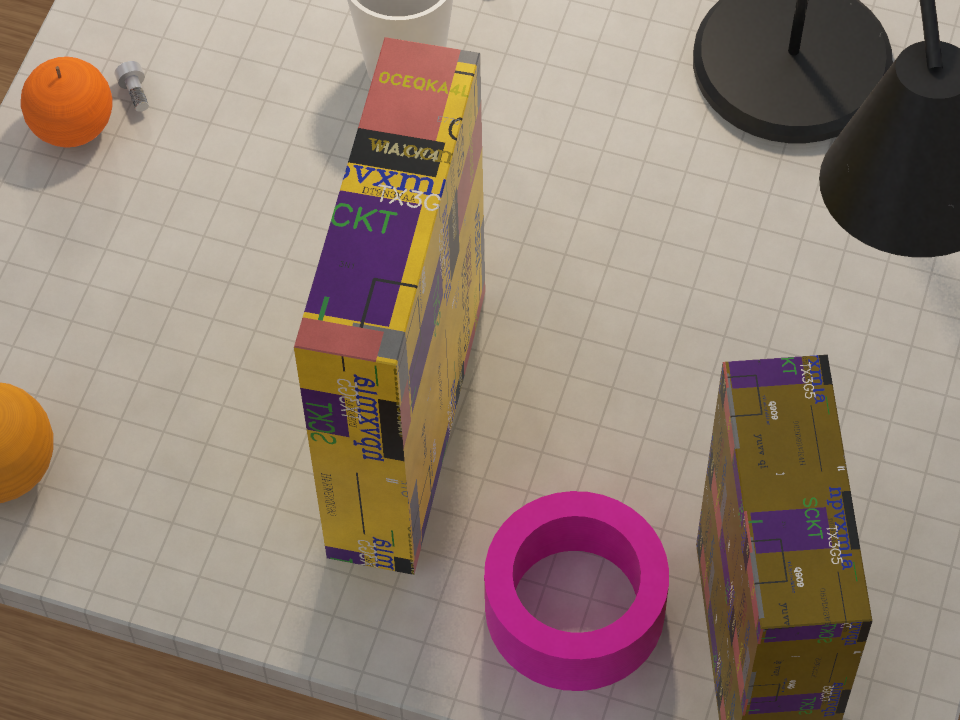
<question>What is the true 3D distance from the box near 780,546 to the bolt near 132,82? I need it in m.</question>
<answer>around 0.64m</answer>
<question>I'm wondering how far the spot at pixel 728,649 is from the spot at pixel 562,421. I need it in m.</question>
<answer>around 0.23m</answer>
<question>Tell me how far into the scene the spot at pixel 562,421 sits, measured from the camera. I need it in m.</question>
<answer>around 1.55m</answer>
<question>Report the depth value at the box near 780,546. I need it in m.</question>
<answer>around 1.26m</answer>
